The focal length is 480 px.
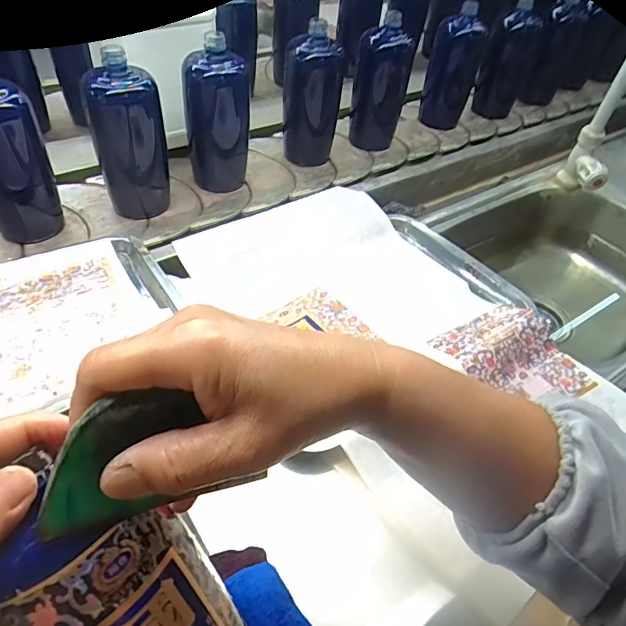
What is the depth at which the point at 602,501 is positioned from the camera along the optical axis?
0.220m

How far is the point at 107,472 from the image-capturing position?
0.181m

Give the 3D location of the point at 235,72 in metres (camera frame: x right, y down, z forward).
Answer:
(-0.097, -0.299, 0.614)

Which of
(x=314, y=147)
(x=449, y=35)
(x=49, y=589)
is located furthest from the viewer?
(x=449, y=35)

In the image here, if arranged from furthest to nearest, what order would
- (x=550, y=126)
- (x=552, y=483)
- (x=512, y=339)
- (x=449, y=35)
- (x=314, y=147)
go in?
(x=550, y=126) > (x=449, y=35) > (x=314, y=147) > (x=512, y=339) > (x=552, y=483)

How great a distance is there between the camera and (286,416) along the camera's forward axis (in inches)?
7.19

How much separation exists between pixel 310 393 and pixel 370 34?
73.1cm

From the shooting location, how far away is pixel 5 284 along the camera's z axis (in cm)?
49.7

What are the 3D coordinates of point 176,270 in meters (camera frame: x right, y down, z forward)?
(-0.159, -0.049, 0.566)

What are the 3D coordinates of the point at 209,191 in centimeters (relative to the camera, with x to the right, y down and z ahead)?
(-14.9, -17.3, 70.0)

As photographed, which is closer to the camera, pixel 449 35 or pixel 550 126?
pixel 449 35

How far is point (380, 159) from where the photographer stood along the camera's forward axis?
80.6 centimetres

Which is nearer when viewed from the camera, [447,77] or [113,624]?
[113,624]

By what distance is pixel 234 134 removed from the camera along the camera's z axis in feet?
2.156

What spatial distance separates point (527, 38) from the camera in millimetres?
918

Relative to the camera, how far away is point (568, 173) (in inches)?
33.41

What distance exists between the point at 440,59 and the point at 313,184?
36.0 cm

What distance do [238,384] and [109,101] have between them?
496 millimetres

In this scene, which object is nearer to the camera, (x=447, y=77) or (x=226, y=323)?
(x=226, y=323)

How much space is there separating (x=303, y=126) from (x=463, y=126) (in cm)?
36.7

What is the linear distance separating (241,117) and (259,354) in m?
0.544

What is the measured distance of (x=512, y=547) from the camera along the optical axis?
0.778ft

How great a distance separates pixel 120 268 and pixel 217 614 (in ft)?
1.314
